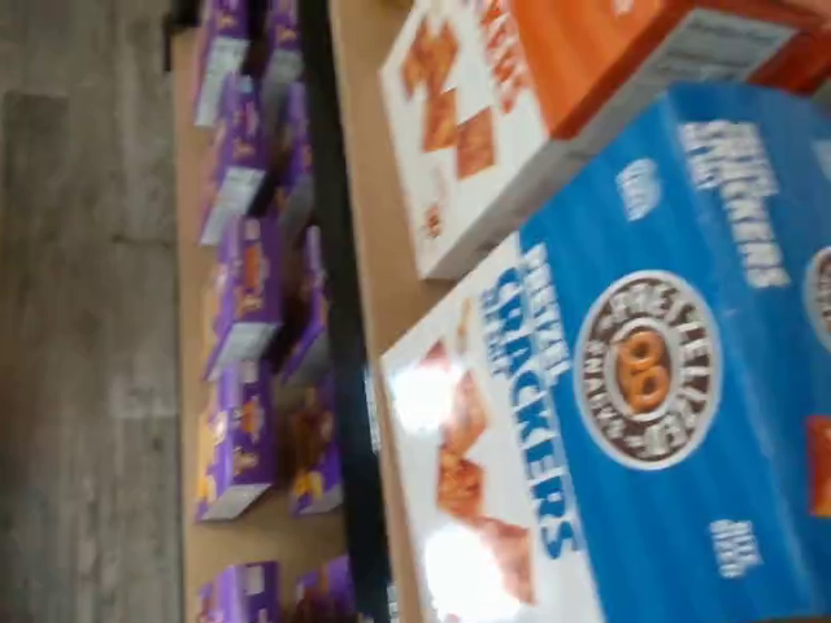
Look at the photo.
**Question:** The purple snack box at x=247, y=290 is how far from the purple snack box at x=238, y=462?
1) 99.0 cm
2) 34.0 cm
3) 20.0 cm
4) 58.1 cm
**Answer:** 3)

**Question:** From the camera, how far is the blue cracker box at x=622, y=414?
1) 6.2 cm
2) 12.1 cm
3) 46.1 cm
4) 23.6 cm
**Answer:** 4)

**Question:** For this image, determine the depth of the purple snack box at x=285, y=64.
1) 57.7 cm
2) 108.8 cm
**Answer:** 2)

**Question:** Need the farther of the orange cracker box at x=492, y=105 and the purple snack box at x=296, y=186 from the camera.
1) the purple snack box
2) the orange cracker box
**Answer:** 1)

